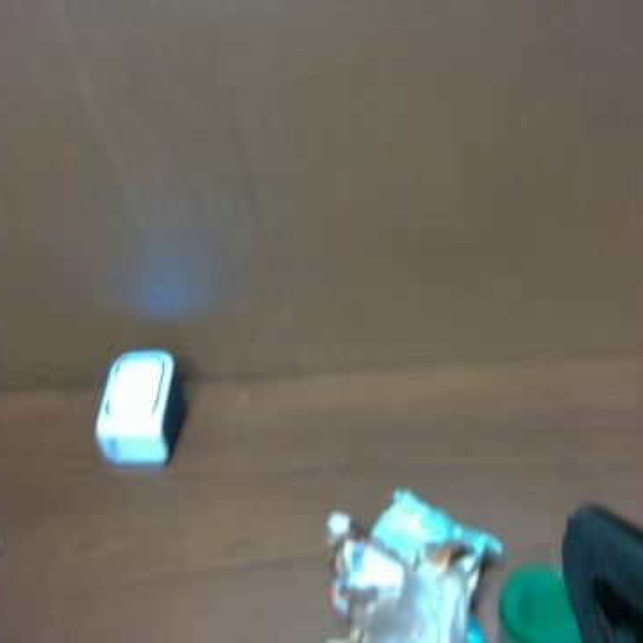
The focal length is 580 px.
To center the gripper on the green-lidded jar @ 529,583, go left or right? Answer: Right.
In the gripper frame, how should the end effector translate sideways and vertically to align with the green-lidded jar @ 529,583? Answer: Right: 0.191 m, then down: 0.310 m.
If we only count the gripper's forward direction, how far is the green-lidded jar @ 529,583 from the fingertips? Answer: 0.259 m.
